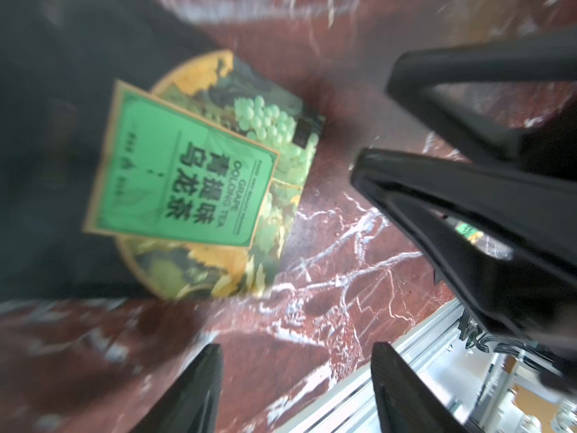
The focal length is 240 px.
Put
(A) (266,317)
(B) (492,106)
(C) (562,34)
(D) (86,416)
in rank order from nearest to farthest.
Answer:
(C) (562,34), (D) (86,416), (A) (266,317), (B) (492,106)

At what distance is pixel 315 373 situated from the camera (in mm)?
166

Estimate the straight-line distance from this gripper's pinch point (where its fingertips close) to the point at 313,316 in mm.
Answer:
51

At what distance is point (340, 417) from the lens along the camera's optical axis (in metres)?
0.206

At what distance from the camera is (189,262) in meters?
0.090

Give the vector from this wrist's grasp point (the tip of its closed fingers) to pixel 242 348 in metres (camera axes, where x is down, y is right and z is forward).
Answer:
(0.011, -0.026, 0.025)

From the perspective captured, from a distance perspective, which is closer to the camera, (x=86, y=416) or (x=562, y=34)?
(x=562, y=34)

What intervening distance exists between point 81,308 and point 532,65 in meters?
0.151

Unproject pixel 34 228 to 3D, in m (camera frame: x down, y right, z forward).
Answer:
(0.003, -0.066, 0.065)

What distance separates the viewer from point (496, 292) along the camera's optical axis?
0.080 metres

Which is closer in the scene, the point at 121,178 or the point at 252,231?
the point at 121,178

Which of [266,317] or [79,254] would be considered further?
[266,317]

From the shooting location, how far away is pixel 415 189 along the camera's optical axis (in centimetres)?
6.7

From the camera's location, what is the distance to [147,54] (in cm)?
6.7

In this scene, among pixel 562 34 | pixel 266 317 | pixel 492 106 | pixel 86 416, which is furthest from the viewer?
pixel 492 106

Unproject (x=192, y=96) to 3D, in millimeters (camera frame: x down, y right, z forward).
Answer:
(-35, -29, 75)

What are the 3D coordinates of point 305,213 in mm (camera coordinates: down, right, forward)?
(-2, 9, 116)

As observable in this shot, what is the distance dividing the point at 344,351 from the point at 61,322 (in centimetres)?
16.4

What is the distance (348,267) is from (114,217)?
0.395 ft

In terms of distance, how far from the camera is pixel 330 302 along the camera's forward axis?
0.150 metres

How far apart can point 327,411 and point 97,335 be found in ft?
0.583

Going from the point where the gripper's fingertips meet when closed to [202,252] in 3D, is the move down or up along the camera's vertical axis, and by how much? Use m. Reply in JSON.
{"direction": "up", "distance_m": 0.038}

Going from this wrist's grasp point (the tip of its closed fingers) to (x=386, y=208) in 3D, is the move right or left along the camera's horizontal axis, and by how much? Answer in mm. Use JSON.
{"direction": "right", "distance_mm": 31}

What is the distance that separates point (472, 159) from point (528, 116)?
9.31 inches

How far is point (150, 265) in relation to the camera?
8.4cm

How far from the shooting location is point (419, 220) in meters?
0.080
